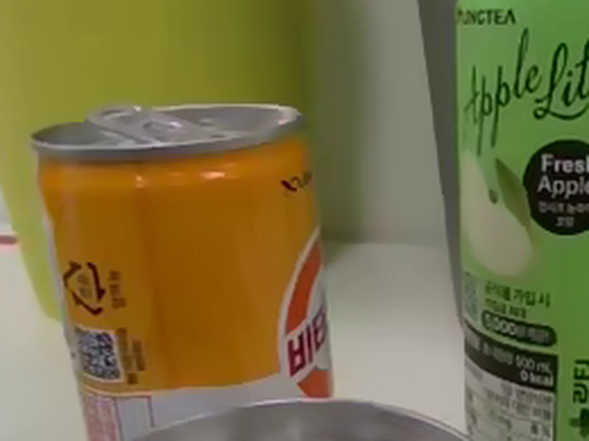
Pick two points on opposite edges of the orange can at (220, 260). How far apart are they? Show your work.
Real size ~ 5.0 cm
Endpoints: (56, 289), (320, 243)
Size in pixels = sqrt((320 - 56)**2 + (289 - 243)**2) = 268 px
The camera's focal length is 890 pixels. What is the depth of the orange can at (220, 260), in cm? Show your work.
Distance from the camera = focal length * real size / size in pixels = 890 * 5.0 / 268 = 16.6 cm
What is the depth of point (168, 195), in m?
0.15
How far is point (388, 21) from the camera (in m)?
0.51
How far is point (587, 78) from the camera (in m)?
0.17
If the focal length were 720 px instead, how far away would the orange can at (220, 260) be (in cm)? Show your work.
Distance from the camera = focal length * real size / size in pixels = 720 * 5.0 / 268 = 13.4 cm
